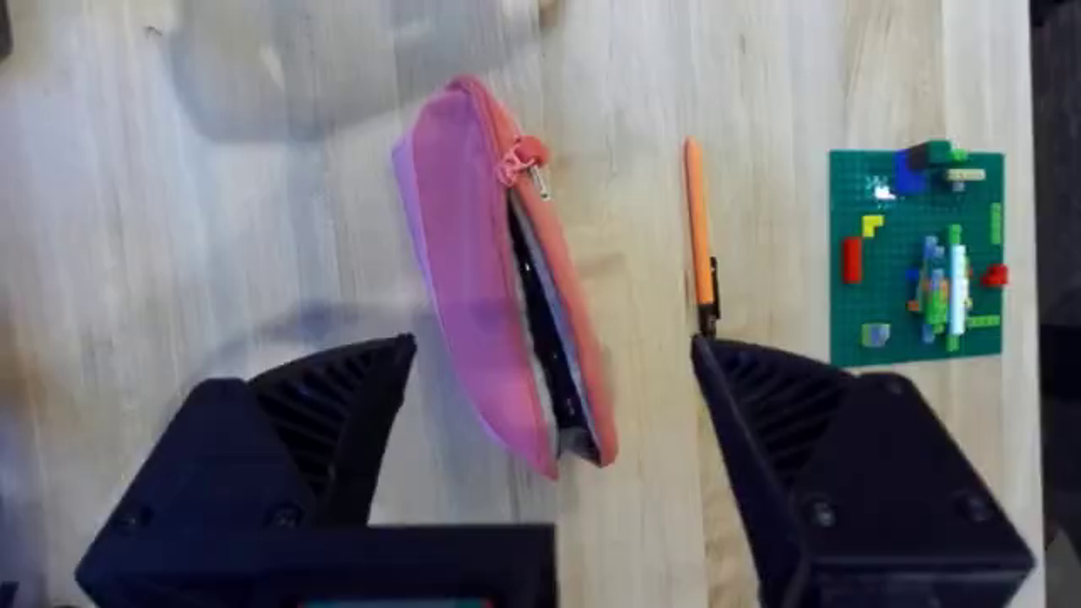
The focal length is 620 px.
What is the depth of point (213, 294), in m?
0.35
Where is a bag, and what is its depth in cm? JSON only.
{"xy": [490, 321], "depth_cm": 31.8}
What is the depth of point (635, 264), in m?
0.42
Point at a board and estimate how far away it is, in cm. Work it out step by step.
Location: (916, 254)
Endpoints: (918, 146), (920, 360)
Size in pixels = √((920 − 918)² + (360 − 146)²) = 214 px
True size ≈ 16.3 cm
Distance from the camera = focal length × true size / size in pixels = 620 × 16.3 / 214 = 47.2 cm
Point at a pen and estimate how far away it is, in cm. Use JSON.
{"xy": [700, 228], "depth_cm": 42.2}
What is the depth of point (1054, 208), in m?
1.63
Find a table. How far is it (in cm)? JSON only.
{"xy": [254, 220], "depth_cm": 35.7}
